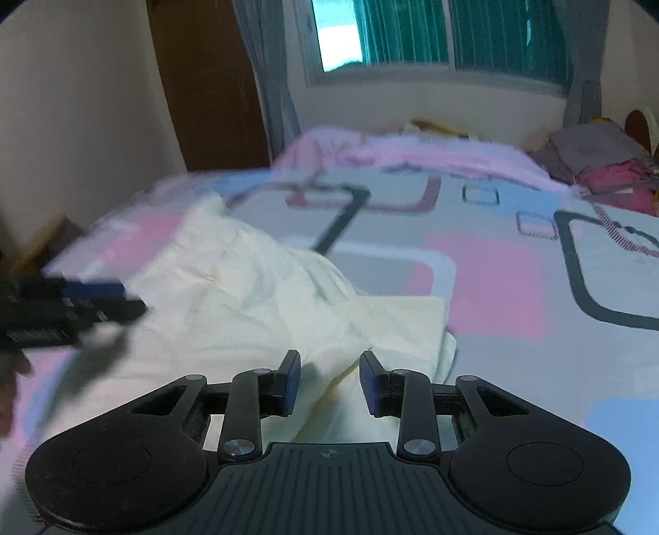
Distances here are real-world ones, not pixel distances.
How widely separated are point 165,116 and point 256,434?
2734mm

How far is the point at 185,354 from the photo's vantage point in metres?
0.205

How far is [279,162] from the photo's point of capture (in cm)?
116.5

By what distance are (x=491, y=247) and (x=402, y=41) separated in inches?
67.80

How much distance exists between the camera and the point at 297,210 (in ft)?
1.419

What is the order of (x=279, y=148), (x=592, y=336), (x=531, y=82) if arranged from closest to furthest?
1. (x=592, y=336)
2. (x=531, y=82)
3. (x=279, y=148)

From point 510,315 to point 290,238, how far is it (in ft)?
0.857

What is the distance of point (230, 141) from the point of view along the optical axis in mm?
1985

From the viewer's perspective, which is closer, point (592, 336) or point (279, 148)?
point (592, 336)

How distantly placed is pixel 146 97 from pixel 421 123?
6.820ft

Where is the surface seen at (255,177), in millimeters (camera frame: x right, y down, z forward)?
(-145, -218, 579)

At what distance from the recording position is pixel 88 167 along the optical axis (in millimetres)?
1537

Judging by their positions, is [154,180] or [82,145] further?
[154,180]

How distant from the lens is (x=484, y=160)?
22.67 inches

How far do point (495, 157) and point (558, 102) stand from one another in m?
1.315

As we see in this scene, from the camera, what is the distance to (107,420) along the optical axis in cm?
5.6

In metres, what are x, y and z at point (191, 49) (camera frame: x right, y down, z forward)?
(-0.981, -1.703, 1.559)

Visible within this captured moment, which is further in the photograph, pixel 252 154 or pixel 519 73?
pixel 252 154

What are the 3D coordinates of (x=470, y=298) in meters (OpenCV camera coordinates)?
(0.126, 0.010, 0.254)

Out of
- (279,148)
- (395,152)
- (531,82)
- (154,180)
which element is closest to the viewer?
(395,152)

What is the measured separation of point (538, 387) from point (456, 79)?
1.784 meters

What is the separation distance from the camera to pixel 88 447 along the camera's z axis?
4.5 cm

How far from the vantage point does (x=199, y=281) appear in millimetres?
267
